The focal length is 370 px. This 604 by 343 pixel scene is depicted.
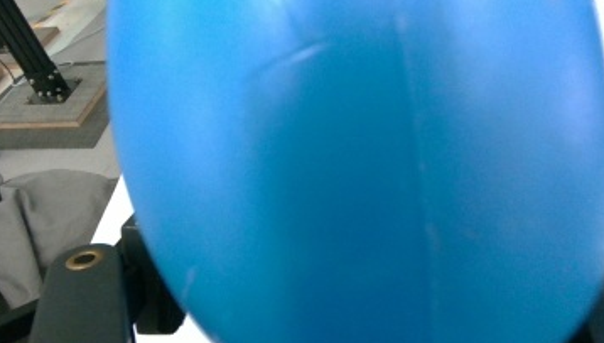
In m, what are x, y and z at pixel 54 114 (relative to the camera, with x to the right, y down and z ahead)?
(-0.966, -0.224, 1.392)

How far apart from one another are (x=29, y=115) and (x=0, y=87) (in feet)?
1.270

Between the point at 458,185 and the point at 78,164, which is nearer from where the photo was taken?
the point at 458,185

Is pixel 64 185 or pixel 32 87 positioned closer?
pixel 64 185

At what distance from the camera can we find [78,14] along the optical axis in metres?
2.109

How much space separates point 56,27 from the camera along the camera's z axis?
1.967 meters

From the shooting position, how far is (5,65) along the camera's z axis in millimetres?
1696

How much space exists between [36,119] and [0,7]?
398 mm

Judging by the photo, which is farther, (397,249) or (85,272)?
(85,272)

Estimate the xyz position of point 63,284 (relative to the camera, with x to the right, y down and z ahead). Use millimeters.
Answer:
(-46, 22, 69)

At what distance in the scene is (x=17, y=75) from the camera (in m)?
1.634

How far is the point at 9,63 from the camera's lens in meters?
1.705

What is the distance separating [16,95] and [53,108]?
0.253 meters

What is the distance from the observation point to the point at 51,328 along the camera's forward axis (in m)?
0.058

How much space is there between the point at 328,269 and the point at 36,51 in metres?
1.721

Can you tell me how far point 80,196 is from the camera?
0.349m

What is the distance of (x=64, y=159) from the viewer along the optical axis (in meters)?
1.257

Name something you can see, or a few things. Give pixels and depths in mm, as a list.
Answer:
- bottle (356, 156): 48 mm
